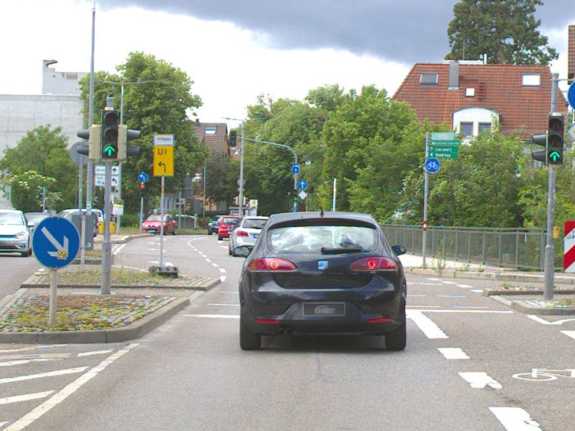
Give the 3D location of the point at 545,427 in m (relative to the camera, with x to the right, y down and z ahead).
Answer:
(1.74, 1.43, 12.31)

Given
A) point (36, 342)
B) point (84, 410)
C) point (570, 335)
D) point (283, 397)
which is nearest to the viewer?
point (84, 410)

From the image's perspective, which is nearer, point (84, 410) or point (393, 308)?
point (84, 410)

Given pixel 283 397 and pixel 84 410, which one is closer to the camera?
pixel 84 410

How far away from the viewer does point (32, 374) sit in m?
16.4

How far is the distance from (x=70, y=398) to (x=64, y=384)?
122 cm

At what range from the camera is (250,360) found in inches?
706

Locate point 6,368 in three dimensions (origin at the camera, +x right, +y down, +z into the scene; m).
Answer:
(-2.58, 1.39, 16.94)

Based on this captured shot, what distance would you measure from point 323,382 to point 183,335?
6207 mm

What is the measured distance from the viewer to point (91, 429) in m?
12.1

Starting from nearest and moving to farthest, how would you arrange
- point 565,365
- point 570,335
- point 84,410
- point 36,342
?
point 84,410, point 565,365, point 36,342, point 570,335

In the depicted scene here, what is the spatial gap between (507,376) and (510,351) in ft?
9.89

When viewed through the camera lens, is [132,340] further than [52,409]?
Yes

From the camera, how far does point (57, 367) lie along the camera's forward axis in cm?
1706

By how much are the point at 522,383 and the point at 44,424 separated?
4.62 metres

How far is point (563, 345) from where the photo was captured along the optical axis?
19945 millimetres

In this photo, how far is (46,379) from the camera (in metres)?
15.8

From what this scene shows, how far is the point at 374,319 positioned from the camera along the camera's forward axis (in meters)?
17.9

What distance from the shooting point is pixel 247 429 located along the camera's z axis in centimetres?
1230

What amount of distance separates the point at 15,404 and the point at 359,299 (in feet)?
15.7

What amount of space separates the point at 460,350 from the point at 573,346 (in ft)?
4.90

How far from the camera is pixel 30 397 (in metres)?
14.4

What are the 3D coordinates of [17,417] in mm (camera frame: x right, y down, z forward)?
(-1893, 1412, 12933)
